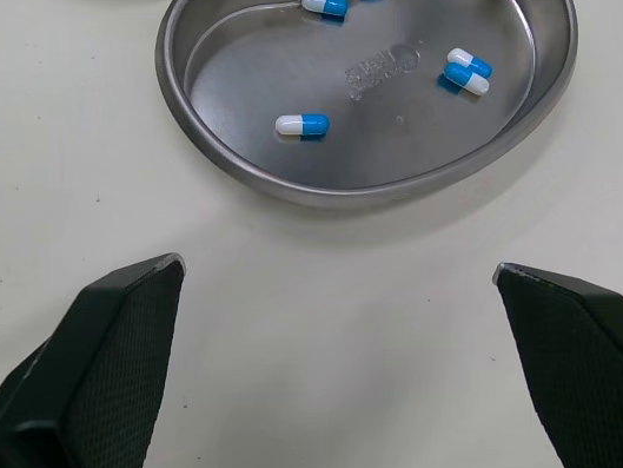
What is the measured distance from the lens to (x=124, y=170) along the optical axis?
17.6 cm

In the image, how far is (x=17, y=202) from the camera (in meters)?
0.168

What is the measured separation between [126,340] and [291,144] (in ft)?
0.424

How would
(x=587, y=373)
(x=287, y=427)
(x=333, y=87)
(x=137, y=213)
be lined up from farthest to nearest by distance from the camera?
1. (x=333, y=87)
2. (x=137, y=213)
3. (x=287, y=427)
4. (x=587, y=373)

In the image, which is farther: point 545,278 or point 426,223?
point 426,223

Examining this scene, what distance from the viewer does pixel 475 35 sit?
21.2cm

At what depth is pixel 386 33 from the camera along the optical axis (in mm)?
212

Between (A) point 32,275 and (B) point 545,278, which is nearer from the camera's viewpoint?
(B) point 545,278

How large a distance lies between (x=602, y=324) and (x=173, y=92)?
5.64 inches

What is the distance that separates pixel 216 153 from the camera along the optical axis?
0.154 metres

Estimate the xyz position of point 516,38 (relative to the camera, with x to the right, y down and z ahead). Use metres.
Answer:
(0.094, -0.090, 0.210)

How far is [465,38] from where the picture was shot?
0.212 metres

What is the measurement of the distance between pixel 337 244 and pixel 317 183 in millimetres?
25

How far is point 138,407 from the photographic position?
0.073m

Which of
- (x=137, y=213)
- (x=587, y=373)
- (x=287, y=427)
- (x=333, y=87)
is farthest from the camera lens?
(x=333, y=87)

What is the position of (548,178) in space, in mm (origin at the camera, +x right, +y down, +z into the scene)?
(105, -25, 202)

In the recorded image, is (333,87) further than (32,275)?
Yes

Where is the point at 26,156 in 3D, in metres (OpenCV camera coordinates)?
(-0.110, -0.030, 0.174)

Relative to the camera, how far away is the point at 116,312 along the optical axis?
6.7 cm

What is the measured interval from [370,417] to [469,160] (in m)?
0.098

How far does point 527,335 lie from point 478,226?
0.340ft

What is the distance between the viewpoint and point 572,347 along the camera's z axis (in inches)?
2.93

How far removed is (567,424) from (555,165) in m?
0.159
